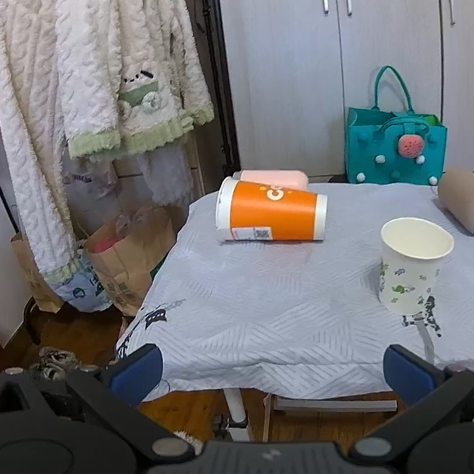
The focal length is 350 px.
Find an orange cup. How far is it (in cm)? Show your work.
Position in the image: (272, 210)
Edge pixels: (215, 210), (326, 210)
Size in pixels = 326 − 215 = 111 px
Real size ≈ 13.8 cm
Depth = focal length × real size ÷ size in pixels = 350 × 13.8 ÷ 111 = 43.5 cm
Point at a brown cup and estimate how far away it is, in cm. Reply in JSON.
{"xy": [471, 206], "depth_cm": 41.4}
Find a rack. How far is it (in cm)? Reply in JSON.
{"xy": [210, 58], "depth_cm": 102.7}
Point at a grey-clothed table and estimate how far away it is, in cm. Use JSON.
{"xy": [265, 314], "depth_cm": 34.6}
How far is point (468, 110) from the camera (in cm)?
96.9
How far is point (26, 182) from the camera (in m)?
0.697
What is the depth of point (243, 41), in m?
0.872
